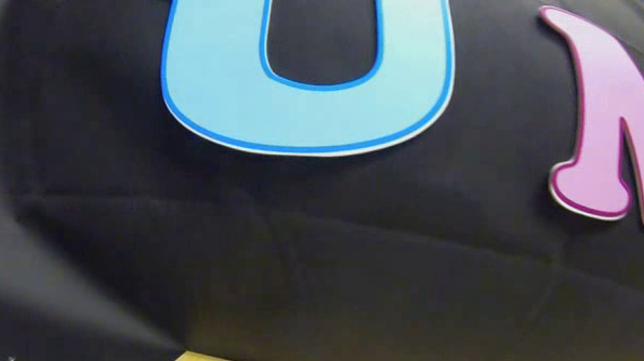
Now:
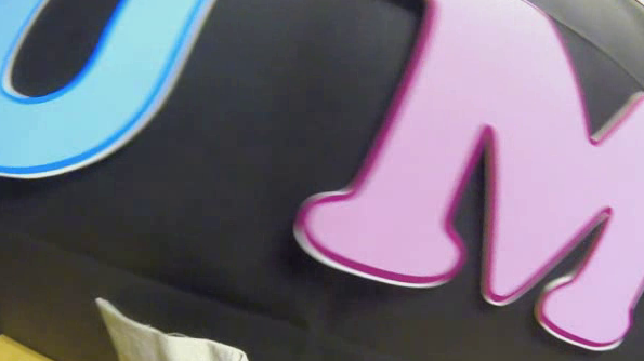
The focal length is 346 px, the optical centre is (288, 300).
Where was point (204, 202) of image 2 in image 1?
[493, 171]
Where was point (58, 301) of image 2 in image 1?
[338, 276]
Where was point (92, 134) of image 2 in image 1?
[398, 118]
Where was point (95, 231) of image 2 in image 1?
[400, 200]
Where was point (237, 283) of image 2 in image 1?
[517, 232]
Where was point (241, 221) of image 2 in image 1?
[518, 184]
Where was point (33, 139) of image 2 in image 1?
[328, 119]
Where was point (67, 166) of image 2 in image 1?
[379, 144]
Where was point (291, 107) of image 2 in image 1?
[531, 108]
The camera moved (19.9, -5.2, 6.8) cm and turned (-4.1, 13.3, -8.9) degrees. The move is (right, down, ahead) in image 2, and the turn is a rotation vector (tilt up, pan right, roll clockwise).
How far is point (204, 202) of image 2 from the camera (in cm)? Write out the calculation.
Same point in image 1: (493, 171)
Lens distortion: too large to triangulate
Depth ~ 21.6 cm
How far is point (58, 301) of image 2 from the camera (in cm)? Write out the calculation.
Same point in image 1: (338, 276)
Lens distortion: too large to triangulate
Depth ~ 28.5 cm
